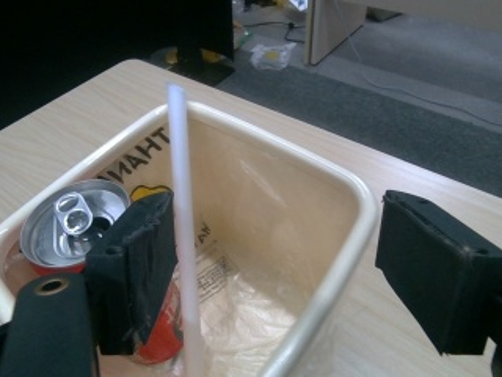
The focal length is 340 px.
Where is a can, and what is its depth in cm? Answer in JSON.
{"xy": [69, 222], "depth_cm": 16.7}
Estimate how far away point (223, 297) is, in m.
0.287
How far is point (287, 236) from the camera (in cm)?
25.0
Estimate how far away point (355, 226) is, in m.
0.160
